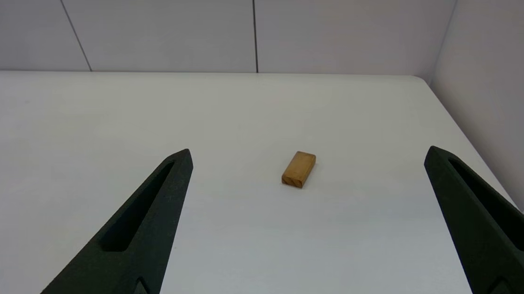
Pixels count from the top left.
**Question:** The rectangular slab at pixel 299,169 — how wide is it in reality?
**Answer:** Around 3.0 cm, I'd say.

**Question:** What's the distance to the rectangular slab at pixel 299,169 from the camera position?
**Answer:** It's about 37.6 cm away.

